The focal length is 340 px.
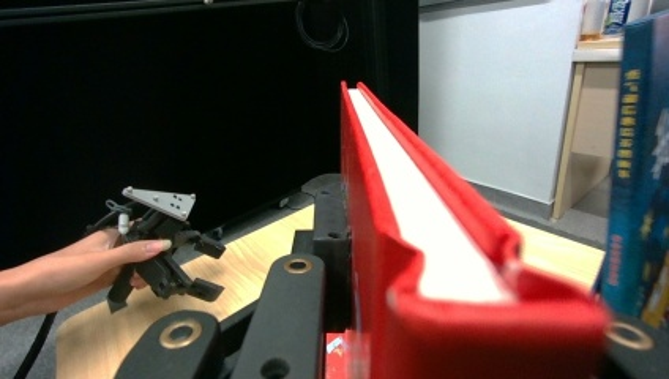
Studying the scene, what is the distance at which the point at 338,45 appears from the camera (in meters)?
1.597

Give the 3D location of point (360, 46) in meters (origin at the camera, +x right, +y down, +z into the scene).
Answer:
(0.126, -0.658, 1.574)

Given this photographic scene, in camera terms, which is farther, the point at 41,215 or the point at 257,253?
the point at 41,215

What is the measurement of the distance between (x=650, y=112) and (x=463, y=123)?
1663mm

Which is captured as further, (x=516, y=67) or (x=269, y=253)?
(x=516, y=67)

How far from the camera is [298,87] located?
1611mm

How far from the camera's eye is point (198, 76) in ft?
4.269

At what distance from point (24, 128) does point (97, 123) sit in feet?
0.602

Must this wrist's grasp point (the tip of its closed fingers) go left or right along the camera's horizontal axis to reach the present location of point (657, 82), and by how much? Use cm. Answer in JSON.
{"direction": "right", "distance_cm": 13.0}

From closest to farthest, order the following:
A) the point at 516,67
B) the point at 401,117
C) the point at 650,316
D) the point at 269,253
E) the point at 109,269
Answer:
the point at 650,316 → the point at 109,269 → the point at 269,253 → the point at 516,67 → the point at 401,117

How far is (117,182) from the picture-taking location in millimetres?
1242

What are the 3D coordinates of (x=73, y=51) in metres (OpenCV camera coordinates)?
(-0.790, -0.420, 1.032)

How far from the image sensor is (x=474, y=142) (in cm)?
169.4

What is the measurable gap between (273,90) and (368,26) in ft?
1.651

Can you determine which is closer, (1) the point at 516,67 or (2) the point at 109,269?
(2) the point at 109,269

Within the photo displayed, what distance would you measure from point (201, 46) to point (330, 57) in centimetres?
60.4

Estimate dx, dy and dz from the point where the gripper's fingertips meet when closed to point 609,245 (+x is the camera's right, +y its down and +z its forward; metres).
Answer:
(0.127, 0.021, 0.054)

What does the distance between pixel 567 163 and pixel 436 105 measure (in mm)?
662

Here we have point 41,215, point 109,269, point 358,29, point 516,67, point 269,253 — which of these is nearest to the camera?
point 109,269

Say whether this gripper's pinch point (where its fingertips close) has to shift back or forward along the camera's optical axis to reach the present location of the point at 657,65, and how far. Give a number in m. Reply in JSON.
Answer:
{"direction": "forward", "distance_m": 0.030}

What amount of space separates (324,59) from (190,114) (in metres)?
0.675

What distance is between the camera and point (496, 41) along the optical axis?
1424 millimetres

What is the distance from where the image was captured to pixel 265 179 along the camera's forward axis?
5.569ft

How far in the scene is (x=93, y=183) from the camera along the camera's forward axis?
3.910 ft

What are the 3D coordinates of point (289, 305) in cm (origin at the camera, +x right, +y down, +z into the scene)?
(-0.9, 2.3, 6.8)

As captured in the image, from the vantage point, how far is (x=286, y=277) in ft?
0.247

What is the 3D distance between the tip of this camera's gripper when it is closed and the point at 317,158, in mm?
1762
